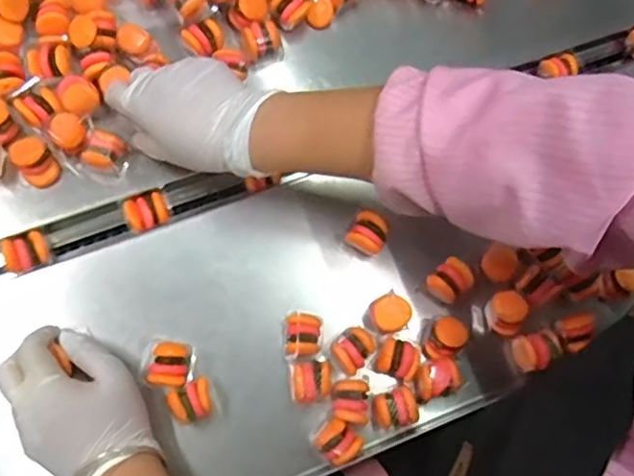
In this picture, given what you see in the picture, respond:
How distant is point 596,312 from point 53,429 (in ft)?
1.468

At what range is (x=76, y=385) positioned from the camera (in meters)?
0.445

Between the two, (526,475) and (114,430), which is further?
(114,430)

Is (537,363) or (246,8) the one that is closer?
(537,363)

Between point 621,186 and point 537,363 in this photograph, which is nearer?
point 621,186

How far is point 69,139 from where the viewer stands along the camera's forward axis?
0.519 meters

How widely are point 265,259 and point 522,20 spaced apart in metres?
0.360

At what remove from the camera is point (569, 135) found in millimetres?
347

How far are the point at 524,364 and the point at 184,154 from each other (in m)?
0.319

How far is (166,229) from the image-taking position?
526 mm

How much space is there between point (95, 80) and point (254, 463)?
34.1cm

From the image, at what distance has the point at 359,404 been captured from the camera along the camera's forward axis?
48.7 centimetres

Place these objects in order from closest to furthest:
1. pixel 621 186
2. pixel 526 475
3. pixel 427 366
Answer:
pixel 621 186 → pixel 526 475 → pixel 427 366

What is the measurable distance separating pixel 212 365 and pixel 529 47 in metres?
0.432

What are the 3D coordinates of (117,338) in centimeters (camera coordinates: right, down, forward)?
(-15.9, 8.0, 51.0)

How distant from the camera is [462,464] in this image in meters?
0.434

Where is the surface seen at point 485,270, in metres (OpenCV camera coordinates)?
(0.139, 0.027, 0.529)

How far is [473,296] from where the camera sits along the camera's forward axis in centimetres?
55.3

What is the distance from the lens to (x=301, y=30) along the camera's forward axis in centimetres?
62.1

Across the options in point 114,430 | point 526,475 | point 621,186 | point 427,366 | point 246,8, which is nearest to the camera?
point 621,186

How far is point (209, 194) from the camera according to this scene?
57.6 centimetres

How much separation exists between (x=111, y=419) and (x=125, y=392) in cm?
2.1

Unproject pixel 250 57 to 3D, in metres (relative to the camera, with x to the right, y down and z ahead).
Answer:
(-0.059, -0.161, 0.570)
